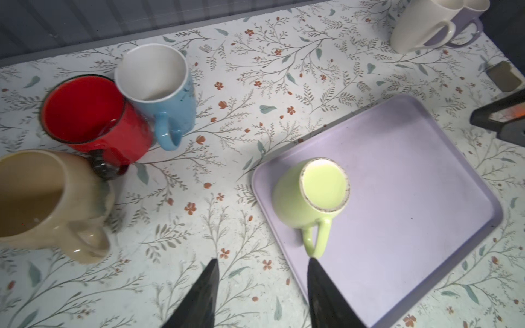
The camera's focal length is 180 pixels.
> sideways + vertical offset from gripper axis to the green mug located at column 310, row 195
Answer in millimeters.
Right 52 mm; down 25 mm
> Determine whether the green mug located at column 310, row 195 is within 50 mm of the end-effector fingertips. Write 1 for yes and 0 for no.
0
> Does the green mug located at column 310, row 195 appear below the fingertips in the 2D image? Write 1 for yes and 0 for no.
0
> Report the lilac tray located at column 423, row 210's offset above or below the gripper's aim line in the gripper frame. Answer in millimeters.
Down 118 mm
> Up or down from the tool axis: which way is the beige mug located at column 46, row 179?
Down
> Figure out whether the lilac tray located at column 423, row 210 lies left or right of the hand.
Right
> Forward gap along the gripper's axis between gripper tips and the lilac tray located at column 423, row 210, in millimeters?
183 mm
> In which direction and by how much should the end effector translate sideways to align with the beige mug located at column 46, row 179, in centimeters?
Left 25.9 cm
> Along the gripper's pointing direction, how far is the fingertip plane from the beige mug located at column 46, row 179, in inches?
5.2 in
